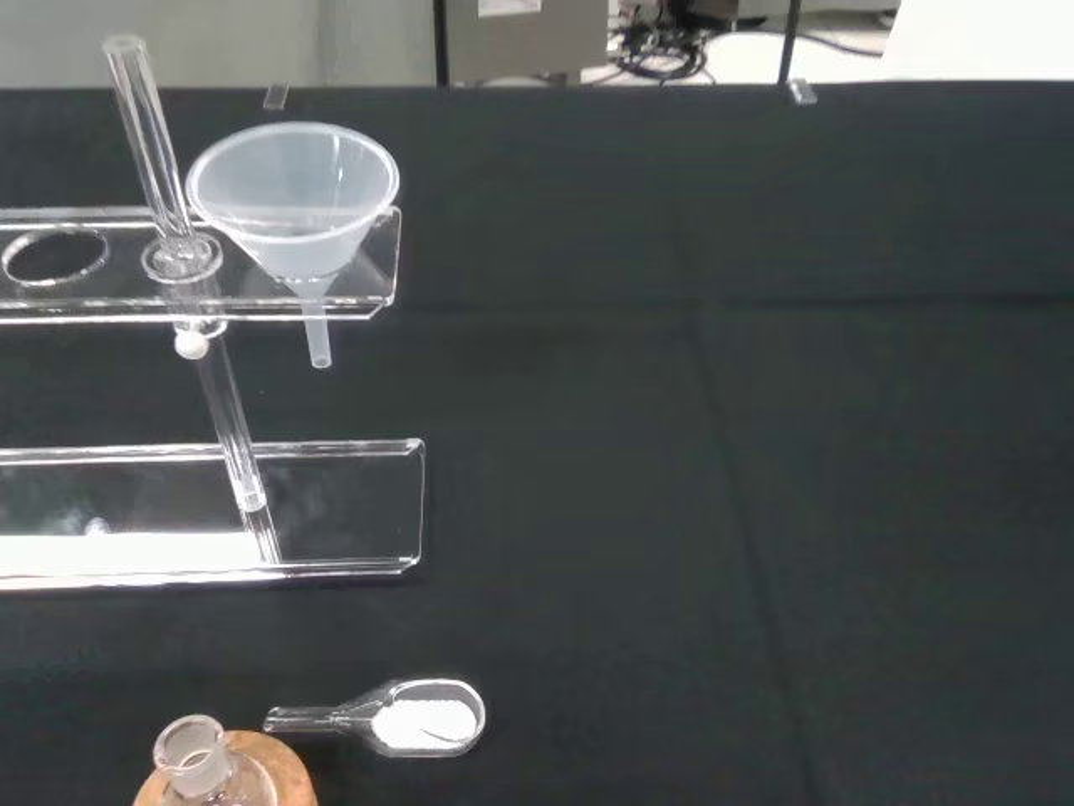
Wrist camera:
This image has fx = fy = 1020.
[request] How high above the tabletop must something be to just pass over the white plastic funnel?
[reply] 22.8 centimeters
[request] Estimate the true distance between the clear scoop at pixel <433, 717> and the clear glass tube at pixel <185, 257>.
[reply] 25.0 centimeters
